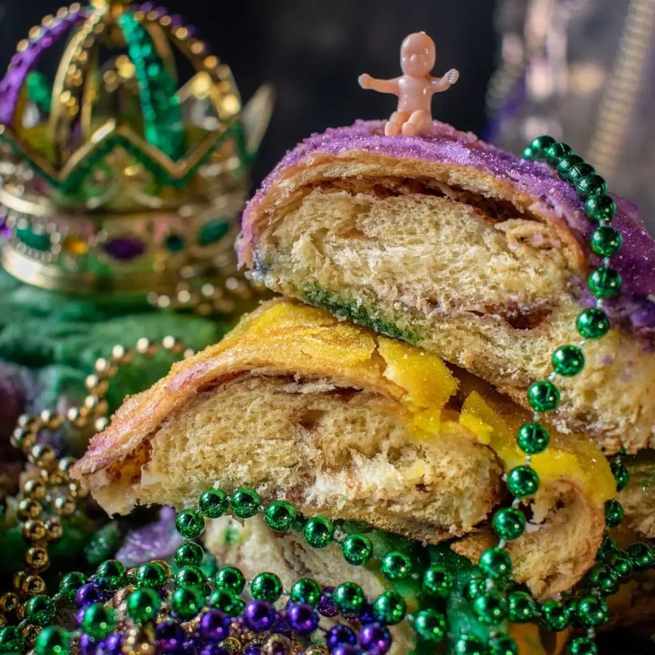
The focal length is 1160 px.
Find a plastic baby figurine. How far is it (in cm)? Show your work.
Position in the image: (412, 86)
Endpoints: (402, 133), (425, 32)
Size in the image = √((425 - 402)² + (133 - 32)²) = 104 px
Physical size ≈ 2.5 cm
Depth = focal length × physical size / size in the image = 1160 × 2.5 / 104 = 27.9 cm
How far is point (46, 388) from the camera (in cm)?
36.6
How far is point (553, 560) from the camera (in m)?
0.260
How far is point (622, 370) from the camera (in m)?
0.249
